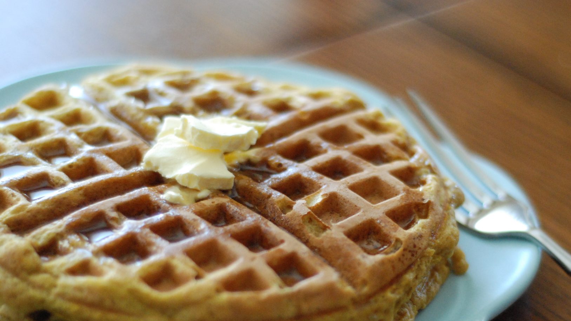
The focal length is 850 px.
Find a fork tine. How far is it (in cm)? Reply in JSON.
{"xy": [447, 163], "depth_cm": 29.2}
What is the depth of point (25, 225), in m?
0.22
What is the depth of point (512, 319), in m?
0.25
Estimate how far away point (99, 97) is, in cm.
27.3
